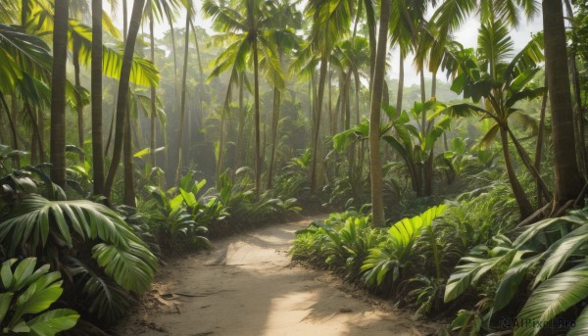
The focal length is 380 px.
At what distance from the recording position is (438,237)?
4.99 meters

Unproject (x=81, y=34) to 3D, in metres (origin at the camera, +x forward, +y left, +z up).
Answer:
(7.39, 4.10, 2.58)

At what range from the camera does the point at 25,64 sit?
6242 mm

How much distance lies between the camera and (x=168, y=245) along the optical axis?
7.70m

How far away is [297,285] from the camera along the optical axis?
19.1 ft

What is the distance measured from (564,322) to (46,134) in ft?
44.5

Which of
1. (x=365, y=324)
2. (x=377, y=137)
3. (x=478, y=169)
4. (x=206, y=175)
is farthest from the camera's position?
(x=206, y=175)

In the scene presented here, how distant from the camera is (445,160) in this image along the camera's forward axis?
11.3 m

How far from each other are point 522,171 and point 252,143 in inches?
708

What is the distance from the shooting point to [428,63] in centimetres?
875

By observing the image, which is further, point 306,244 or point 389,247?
point 306,244

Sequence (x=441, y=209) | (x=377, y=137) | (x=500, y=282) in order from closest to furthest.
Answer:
(x=500, y=282)
(x=441, y=209)
(x=377, y=137)

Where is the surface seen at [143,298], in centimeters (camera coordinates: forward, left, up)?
(501, 197, -171)

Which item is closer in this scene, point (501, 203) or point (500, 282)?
point (500, 282)

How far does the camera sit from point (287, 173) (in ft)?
53.9

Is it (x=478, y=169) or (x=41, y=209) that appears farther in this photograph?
(x=478, y=169)

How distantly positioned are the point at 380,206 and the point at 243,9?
9.35m

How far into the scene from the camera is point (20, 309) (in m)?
2.70

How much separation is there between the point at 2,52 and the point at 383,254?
5.30 meters

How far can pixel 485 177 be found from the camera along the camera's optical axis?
9219 mm

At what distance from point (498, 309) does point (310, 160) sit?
1431cm

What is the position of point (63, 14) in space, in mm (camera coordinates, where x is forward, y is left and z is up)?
(4918, 2968, 1979)

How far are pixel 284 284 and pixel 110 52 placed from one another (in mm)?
5439
